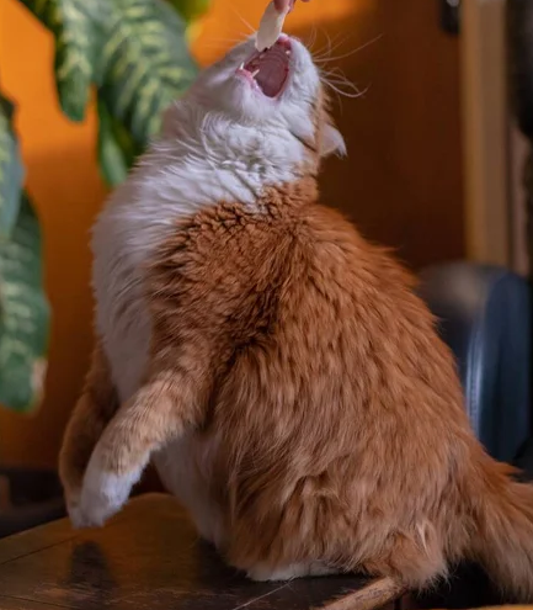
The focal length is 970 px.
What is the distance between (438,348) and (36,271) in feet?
2.50

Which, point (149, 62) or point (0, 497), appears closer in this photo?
point (149, 62)

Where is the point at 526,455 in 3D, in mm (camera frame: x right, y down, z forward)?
(325, 188, 1212)

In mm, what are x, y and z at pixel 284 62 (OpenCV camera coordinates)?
(17, -223, 890)

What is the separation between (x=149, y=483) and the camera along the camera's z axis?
1825mm

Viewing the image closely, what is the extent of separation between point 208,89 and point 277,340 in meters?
0.25

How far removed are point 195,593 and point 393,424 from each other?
0.22 metres

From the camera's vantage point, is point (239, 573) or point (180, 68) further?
point (180, 68)

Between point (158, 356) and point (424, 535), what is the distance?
28 cm

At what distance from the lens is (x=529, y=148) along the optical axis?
1.51 m

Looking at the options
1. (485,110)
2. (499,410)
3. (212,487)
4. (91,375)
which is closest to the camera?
(212,487)

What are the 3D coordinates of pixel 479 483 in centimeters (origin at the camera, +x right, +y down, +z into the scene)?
(19, 16, 88)

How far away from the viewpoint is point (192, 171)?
2.93 feet

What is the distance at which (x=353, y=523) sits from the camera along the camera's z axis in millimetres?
825

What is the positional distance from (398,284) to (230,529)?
276 millimetres

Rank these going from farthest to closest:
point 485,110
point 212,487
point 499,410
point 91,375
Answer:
point 485,110
point 499,410
point 91,375
point 212,487

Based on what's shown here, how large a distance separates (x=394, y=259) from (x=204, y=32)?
1.17 m

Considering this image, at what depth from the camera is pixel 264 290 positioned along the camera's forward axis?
0.85 m

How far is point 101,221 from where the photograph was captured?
3.03 ft

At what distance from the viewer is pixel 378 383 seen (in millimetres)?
838

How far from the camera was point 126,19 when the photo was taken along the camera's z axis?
147 cm

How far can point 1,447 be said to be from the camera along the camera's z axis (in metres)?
2.13

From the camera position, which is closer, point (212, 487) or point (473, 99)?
point (212, 487)
